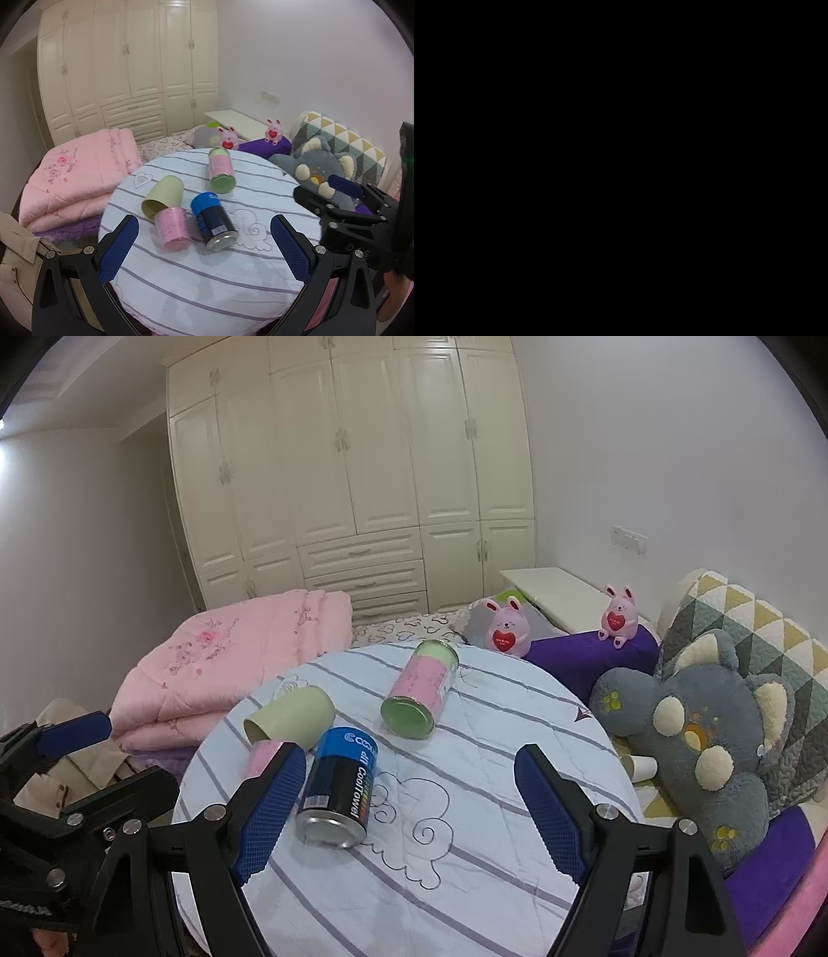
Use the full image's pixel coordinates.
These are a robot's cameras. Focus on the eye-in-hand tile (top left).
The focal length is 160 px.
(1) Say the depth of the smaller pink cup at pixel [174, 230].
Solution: 264 millimeters or so.
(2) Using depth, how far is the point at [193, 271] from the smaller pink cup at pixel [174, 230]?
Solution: Around 85 millimeters.
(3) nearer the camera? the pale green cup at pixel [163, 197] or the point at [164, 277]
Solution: Going with the point at [164, 277].
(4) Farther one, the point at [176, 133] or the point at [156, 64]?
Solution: The point at [176, 133], I'd say.
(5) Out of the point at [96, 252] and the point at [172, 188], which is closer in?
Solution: The point at [96, 252], I think.
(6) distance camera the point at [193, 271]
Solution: Depth: 246 millimeters.
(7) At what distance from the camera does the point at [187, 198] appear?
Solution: It's about 399 millimeters away.
